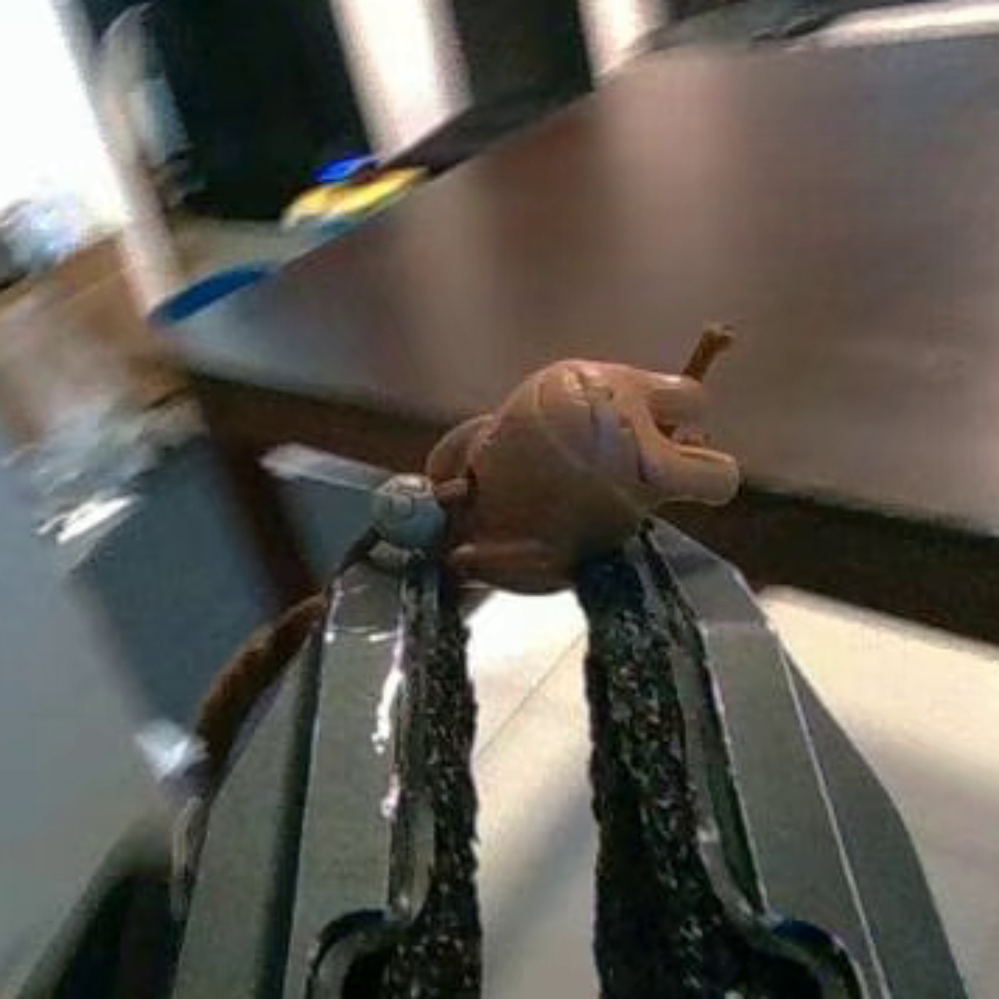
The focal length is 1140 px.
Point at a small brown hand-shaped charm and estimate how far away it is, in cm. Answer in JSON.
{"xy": [547, 482], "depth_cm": 9.7}
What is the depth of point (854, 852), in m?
0.069
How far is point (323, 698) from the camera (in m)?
0.082
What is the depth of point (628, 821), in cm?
7.8
